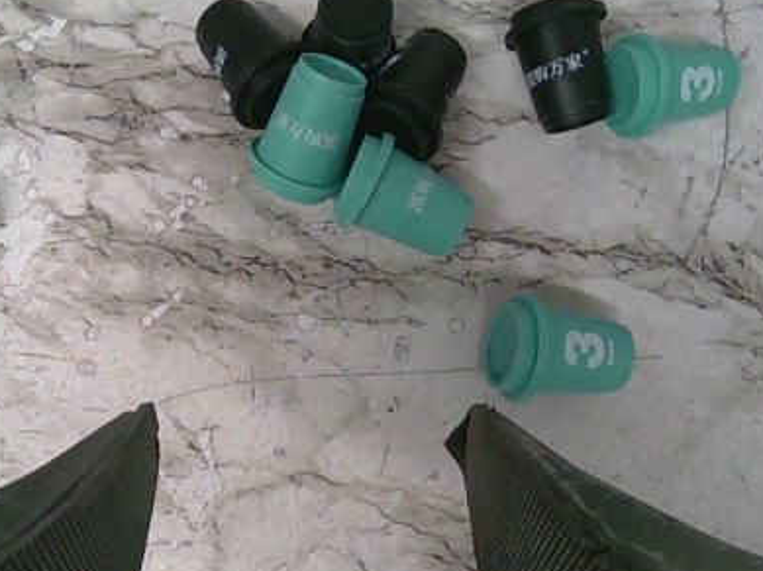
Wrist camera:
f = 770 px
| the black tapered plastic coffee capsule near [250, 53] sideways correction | 1.9cm to the left. |
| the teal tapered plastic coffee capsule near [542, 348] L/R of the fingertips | Right. |
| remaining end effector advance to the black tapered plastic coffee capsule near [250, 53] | 16.2cm. |
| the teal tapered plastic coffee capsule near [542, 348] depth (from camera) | 24.4cm. |
